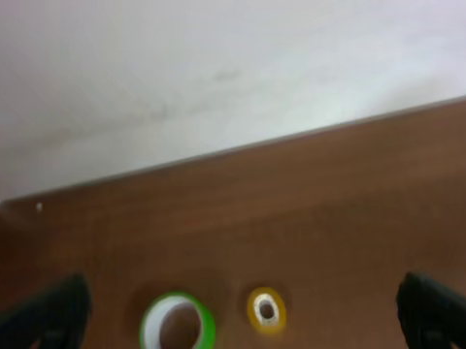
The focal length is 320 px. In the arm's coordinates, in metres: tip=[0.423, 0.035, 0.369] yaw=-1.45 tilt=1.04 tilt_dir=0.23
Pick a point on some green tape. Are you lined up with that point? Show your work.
Green tape: pixel (174, 300)
Spot straight below the gripper: below the picture
Error right in the picture ≈ -0.156 m
Error up in the picture ≈ 0.065 m
Picture right, in the arm's axes = (cos(yaw), sin(yaw)) = (cos(-1.45), sin(-1.45)) = (0.121, -0.993)
Picture up, in the arm's axes = (-sin(yaw), cos(yaw)) = (0.993, 0.121)
Move = error right × picture right + error up × picture up = -0.156 × (0.121, -0.993) + 0.065 × (0.993, 0.121) = (0.046, 0.163) m
Goal = tip + move = (0.423, 0.035) + (0.046, 0.163) = (0.469, 0.198) m
Distance to move = √(0.046² + 0.163²) = 0.169 m
Lined up (within 0.02 m)? 0.169 ≥ 0.02, so no
